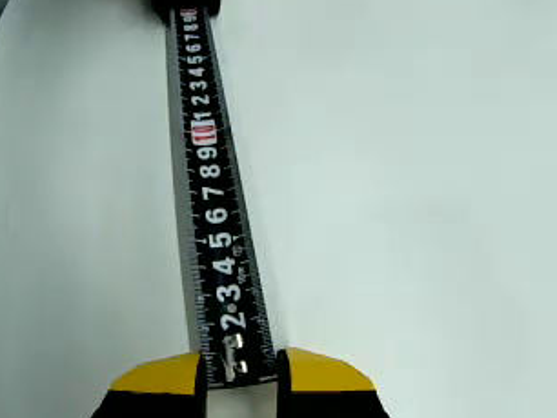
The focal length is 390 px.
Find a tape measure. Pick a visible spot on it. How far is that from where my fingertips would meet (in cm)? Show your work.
Where the fingertips would meet: at (251, 338), depth ≈ 12.5 cm
Tape measure: at (232, 326), depth ≈ 12.1 cm
Ahead = object depth - fingertip depth = 12.1 - 12.5 = -0.4 cm
Right of the fingertips ≈ -0.7 cm
Down from the fingertips ≈ -0.7 cm
Straight-line distance = √(ahead² + right² + down²) = √((-0.4)² + (-0.7)² + (-0.7)²) = 1.1 cm
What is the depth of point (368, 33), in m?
0.218
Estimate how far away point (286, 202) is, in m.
0.159
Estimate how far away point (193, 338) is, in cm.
13.0
